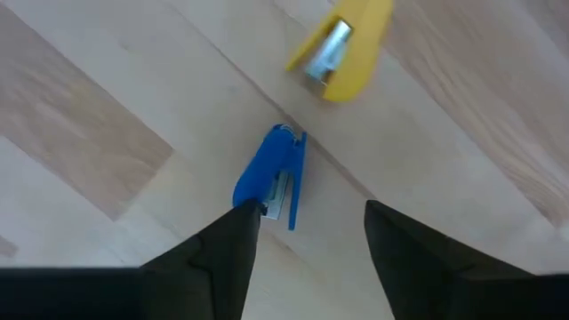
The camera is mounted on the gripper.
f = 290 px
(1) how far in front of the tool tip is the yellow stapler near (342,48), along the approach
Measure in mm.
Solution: In the pointing direction, the distance still to close between the jaws and the yellow stapler near (342,48) is 9 millimetres.
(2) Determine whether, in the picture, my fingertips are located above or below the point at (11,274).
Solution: The fingertips appear above the point at (11,274) in the picture.
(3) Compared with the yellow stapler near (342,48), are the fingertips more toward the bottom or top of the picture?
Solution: The fingertips are nearer the bottom of the picture than the yellow stapler near (342,48).
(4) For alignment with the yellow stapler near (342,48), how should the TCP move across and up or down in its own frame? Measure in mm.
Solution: The sideways and vertical offset from the gripper's axis to the yellow stapler near (342,48) is 9 millimetres to the right and 58 millimetres up.
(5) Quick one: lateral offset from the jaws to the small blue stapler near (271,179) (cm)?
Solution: In the left-right direction, the small blue stapler near (271,179) is displaced from the claw by 1.6 centimetres to the left.
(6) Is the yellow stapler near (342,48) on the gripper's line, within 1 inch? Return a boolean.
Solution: false
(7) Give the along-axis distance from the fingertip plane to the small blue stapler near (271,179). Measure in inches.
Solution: Ignoring sideways offset, the small blue stapler near (271,179) is ahead of the fingertips along the gripper's axis by 0.2 inches.
